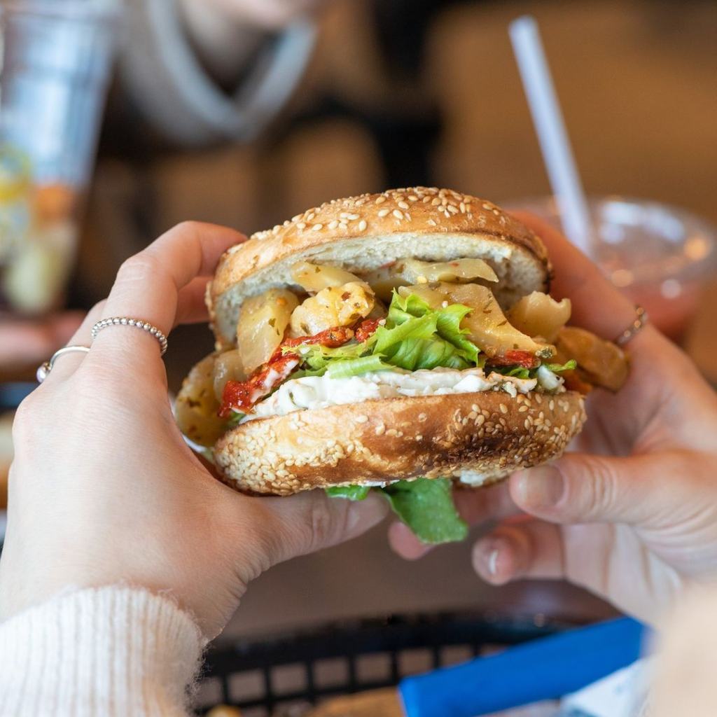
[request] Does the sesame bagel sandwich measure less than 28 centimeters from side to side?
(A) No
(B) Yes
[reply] B
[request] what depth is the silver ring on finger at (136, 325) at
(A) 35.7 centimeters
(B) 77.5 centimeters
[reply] A
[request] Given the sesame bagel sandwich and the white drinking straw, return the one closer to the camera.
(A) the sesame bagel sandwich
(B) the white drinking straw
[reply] A
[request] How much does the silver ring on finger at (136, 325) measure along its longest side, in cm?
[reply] 1.9 centimeters
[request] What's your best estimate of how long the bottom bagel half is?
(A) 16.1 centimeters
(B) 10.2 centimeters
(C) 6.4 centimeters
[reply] B
